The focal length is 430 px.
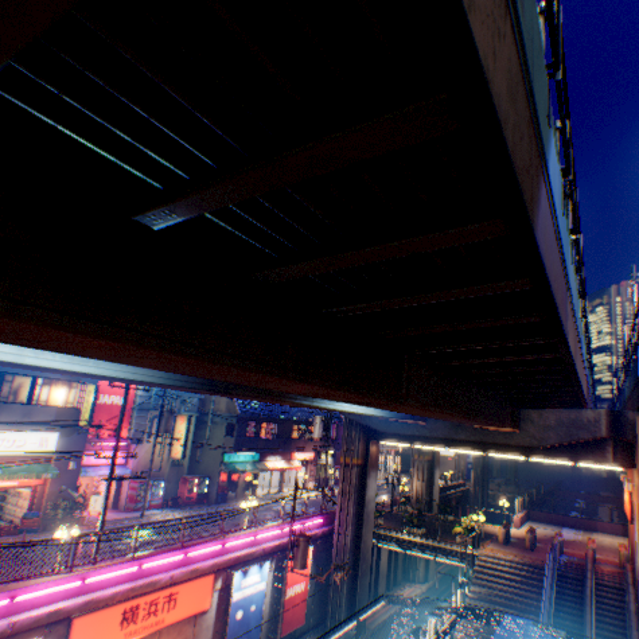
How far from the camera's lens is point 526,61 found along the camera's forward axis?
384 cm

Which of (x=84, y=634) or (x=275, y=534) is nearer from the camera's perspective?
(x=84, y=634)

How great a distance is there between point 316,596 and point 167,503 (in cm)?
1318

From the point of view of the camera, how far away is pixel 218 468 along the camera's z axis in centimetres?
3613

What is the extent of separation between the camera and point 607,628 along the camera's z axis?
20207 millimetres

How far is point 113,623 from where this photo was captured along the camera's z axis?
16746mm

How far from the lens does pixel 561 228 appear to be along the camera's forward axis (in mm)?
7231

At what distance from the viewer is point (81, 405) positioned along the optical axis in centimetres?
2742

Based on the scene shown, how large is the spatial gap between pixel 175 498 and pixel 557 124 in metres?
34.9

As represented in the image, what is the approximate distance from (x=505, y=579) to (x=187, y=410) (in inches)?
1019

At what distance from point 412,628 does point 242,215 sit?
36.0 m

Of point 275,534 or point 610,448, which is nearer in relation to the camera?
point 610,448

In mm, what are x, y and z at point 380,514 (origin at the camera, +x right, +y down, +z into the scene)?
(4627, 14688, 31337)

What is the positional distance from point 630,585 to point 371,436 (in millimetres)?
16438

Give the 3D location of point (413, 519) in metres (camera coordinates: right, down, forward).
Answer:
(6.67, 14.11, 29.08)

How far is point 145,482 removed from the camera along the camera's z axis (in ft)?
104

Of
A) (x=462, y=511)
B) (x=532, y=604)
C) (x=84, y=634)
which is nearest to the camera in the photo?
(x=84, y=634)

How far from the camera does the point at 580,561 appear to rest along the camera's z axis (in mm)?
24984

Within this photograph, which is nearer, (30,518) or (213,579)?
(213,579)

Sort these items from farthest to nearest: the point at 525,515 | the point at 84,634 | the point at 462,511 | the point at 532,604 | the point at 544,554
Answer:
the point at 462,511 > the point at 525,515 > the point at 544,554 > the point at 532,604 > the point at 84,634

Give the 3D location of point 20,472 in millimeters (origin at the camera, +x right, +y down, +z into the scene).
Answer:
(-15663, 8208, 23884)

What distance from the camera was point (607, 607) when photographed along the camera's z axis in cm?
2109

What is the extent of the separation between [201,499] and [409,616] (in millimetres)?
18995
